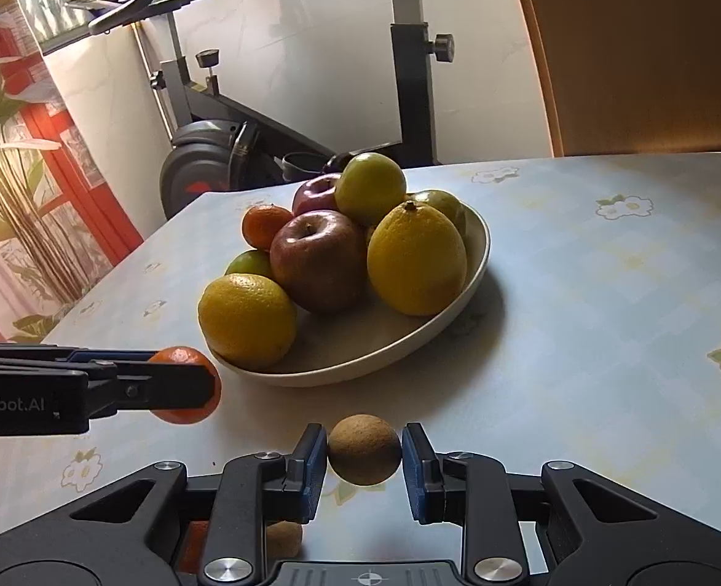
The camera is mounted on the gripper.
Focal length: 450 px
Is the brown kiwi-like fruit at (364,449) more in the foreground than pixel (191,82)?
yes
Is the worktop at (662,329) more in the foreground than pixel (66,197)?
yes
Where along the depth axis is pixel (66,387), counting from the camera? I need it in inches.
4.5 in
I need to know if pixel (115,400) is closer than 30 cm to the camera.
yes
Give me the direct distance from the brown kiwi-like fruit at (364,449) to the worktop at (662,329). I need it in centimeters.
16.8 cm
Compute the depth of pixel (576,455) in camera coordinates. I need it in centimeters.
16.5 cm
